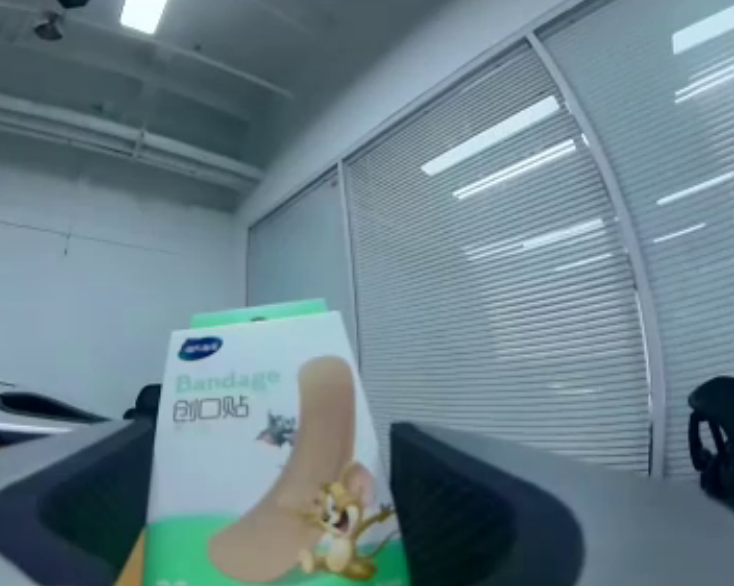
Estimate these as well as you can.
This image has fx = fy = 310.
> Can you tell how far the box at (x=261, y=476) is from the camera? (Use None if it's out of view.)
About 0.091 m.
